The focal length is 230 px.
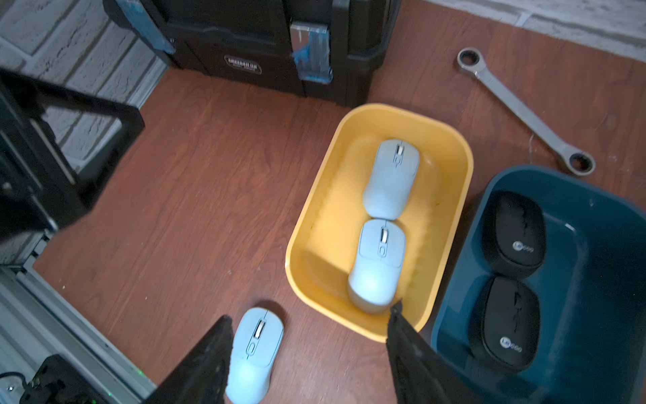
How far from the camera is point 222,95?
409 millimetres

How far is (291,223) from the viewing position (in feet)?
1.11

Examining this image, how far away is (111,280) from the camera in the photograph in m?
0.35

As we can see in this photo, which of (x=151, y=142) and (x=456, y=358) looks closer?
(x=456, y=358)

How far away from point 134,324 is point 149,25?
15.72 inches

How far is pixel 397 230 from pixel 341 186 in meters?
0.10

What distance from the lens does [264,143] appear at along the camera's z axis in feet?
1.24

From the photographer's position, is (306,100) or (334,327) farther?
(306,100)

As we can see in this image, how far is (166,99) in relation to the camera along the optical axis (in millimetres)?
421

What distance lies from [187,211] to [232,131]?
144 millimetres

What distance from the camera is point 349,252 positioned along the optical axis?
0.32 meters

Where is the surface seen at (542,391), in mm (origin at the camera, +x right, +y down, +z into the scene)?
(254, 200, 253)

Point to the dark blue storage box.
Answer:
(594, 189)

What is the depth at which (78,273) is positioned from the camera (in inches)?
14.14

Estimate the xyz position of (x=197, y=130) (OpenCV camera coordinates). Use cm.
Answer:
(-20.7, -11.4, 39.7)

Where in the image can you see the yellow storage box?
(315, 209)

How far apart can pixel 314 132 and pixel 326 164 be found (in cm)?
10.3

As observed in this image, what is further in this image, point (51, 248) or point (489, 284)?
point (51, 248)

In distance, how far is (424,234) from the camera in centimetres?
30.3
